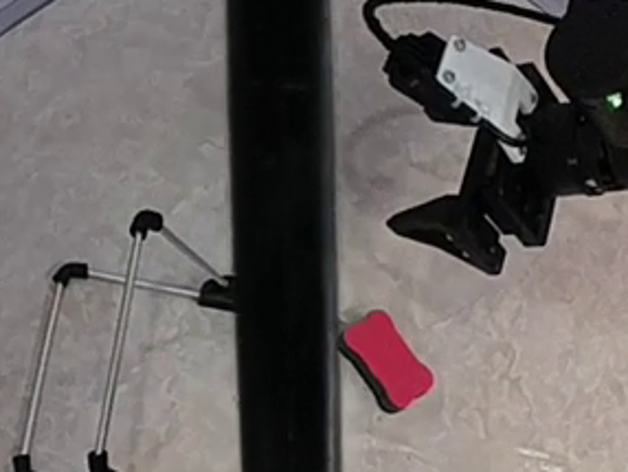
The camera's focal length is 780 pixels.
Is the gap between the camera and point 539,132 smaller than 30cm?
=> no
Of point 591,156 and point 578,279, which has the smaller depth? Use a full sentence.
=> Of point 591,156 and point 578,279, the shallower in depth is point 591,156.
distance from point 578,279 to point 211,354? No need to be exact. Use a full sentence.
=> The actual distance between point 578,279 and point 211,354 is close to 32cm.
At what distance from the camera does point 473,95 appear? No need to be exact. Use a full sentence.
=> Along the camera's viewing axis, point 473,95 is 42cm out.
Estimate the distance between the camera and point 110,185. No need to be exact. Use a full sentence.
=> The distance from the camera to point 110,185 is 57cm.
i need the depth for point 517,198
No need to be exact. Use a full sentence.
=> Measured from the camera, point 517,198 is 45cm away.
Say the depth of point 211,354. No need to be exact. Use a full sentence.
=> Point 211,354 has a depth from the camera of 53cm.
